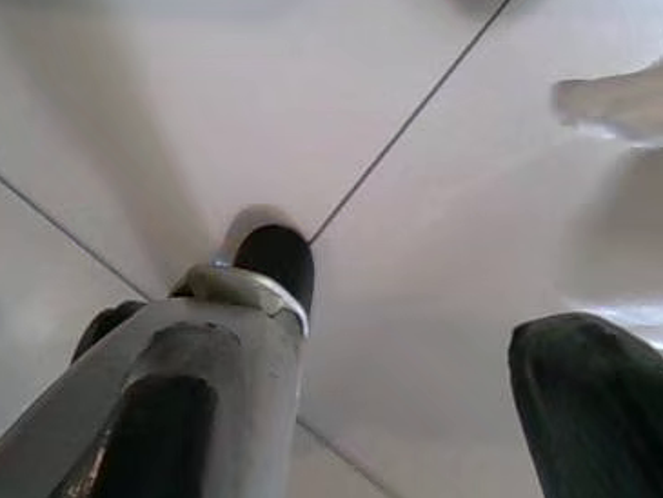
Pixel column 474, row 139 is how far from the camera (millimetres)? Number only.
598
Pixel column 387, row 306 is how far from the camera (millimetres)? Number only.
616
Pixel column 400, row 482 is how far from the camera (millimetres)? Number only.
630
